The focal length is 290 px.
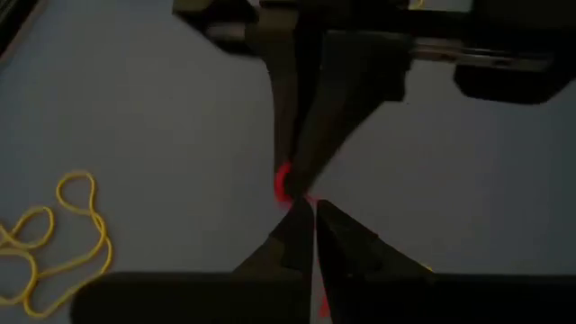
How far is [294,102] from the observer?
13.1 centimetres

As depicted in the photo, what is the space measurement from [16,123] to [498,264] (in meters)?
0.458

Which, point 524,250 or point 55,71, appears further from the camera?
point 55,71

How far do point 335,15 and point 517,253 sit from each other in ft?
0.739

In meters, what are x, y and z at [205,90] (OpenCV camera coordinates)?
(-0.087, -0.077, 0.301)

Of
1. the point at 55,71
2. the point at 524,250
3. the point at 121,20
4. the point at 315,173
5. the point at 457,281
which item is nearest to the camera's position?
the point at 457,281

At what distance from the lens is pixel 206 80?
12.04 inches

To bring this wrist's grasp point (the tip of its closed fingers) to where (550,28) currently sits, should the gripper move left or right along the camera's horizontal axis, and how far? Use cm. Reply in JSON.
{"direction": "right", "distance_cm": 6.4}

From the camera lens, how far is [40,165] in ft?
0.892

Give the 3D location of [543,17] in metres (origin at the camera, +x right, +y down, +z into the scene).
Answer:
(0.072, -0.042, 0.083)

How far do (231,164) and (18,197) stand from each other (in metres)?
0.194

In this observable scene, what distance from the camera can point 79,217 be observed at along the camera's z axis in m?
0.249

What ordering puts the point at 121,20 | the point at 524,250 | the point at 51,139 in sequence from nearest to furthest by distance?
the point at 524,250
the point at 51,139
the point at 121,20

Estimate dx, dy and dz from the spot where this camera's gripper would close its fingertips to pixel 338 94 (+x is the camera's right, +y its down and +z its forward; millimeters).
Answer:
(10, -48, 11)

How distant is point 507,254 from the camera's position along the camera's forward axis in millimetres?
222

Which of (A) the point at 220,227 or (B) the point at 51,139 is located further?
(B) the point at 51,139

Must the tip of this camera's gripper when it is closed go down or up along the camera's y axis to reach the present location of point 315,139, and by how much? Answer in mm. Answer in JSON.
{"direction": "up", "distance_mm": 30}

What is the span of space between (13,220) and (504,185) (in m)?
0.422

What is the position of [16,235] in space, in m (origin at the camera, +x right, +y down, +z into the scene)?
(-0.232, 0.060, 0.244)

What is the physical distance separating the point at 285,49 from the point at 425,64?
0.762ft

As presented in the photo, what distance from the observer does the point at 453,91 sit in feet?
0.939

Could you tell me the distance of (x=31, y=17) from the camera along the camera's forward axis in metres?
0.359

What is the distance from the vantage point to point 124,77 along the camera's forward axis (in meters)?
0.312

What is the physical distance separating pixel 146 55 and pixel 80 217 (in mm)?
186

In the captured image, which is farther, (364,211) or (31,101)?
(31,101)

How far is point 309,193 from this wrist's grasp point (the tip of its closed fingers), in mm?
135

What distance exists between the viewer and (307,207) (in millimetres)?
99
